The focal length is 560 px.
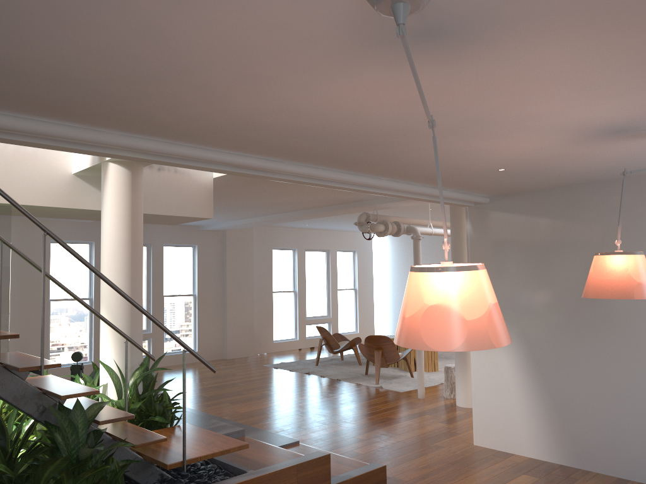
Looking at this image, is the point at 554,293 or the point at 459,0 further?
the point at 554,293

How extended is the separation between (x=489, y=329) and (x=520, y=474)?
11.5ft

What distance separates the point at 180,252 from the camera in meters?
11.1

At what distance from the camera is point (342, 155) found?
342 centimetres

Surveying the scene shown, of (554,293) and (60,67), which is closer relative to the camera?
(60,67)

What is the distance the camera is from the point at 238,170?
350 centimetres

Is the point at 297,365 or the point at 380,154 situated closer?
the point at 380,154

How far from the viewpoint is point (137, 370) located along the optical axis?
4366 mm

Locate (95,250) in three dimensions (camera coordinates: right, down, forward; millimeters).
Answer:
(-4001, 150, 9842)

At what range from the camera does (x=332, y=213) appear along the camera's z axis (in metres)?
8.84

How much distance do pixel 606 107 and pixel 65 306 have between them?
30.0 ft

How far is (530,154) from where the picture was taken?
348cm

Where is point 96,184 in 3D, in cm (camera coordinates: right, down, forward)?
(-208, -53, 515)

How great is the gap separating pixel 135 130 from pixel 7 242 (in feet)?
4.33

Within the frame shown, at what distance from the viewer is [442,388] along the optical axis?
8030mm

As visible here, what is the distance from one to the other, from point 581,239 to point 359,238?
10033mm

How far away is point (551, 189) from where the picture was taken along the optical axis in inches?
191

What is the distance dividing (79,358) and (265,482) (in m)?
2.84

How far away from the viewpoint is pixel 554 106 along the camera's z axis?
250cm

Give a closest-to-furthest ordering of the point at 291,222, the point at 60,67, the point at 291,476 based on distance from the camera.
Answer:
the point at 60,67 < the point at 291,476 < the point at 291,222

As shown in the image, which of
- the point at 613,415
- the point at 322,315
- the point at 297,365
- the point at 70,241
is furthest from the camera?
the point at 322,315

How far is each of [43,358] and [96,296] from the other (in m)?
7.47

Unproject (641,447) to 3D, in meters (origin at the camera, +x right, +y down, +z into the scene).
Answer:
(2.43, 1.57, 4.27)
